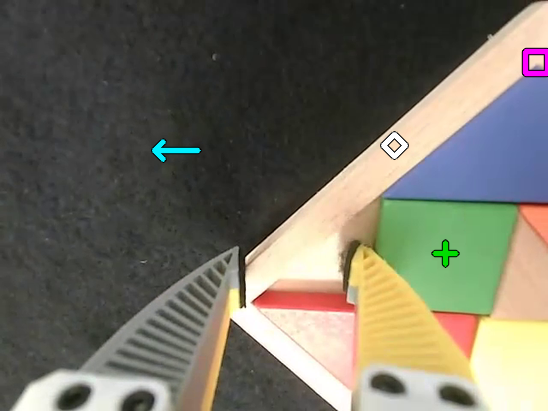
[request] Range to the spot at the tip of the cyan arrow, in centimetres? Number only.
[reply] 11.2
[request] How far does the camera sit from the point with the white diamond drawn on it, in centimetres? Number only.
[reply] 10.5
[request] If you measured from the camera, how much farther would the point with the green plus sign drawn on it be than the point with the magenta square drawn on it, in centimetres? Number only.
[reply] 2.1
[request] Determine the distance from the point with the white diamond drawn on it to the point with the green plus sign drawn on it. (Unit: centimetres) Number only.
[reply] 3.7
